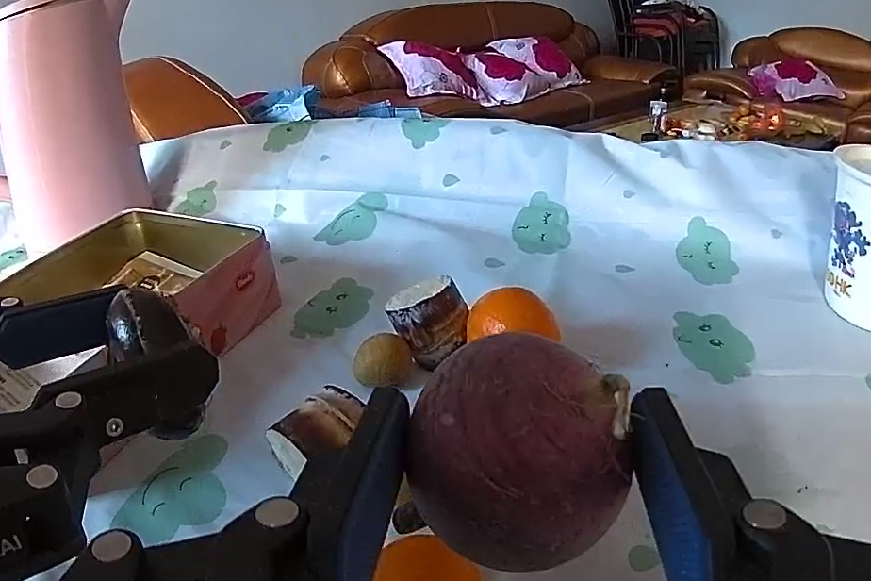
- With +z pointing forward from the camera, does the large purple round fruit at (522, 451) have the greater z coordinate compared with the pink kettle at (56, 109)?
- No
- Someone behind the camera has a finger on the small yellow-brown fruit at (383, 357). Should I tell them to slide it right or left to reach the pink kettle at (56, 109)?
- Left
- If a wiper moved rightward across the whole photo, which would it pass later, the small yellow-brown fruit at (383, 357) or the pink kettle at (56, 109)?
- The small yellow-brown fruit
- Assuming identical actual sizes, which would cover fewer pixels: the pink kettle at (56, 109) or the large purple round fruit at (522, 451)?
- The pink kettle
